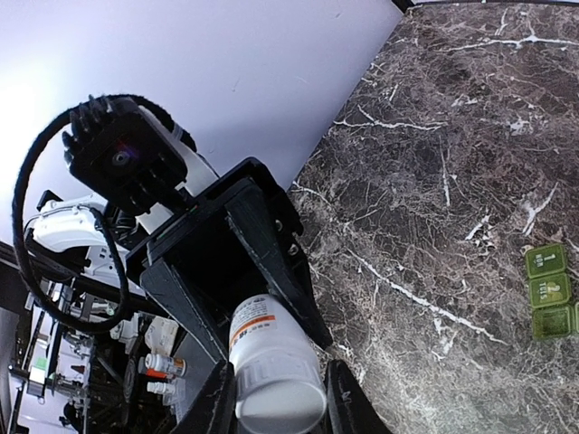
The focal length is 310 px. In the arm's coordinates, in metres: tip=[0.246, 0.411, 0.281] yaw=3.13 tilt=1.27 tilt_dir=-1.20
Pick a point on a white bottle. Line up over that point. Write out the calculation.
White bottle: at (282, 400)
Going straight down, the gripper lands at: (282, 375)
Offset right in the picture ≈ 0.007 m
Offset up in the picture ≈ -0.009 m
Picture right, in the arm's axes = (cos(yaw), sin(yaw)) = (cos(3.13), sin(3.13)) = (-1.000, 0.012)
Picture up, in the arm's axes = (-sin(yaw), cos(yaw)) = (-0.012, -1.000)
Move = offset right * picture right + offset up * picture up = 0.007 * (-1.000, 0.012) + (-0.009) * (-0.012, -1.000) = (-0.007, 0.009) m
New position = tip + move = (0.246, 0.411) + (-0.007, 0.009) = (0.239, 0.420) m
Distance to move = sqrt((-0.007)^2 + 0.009^2) = 0.011 m
Lined up already (within 0.02 m)? 0.011 < 0.02, so yes
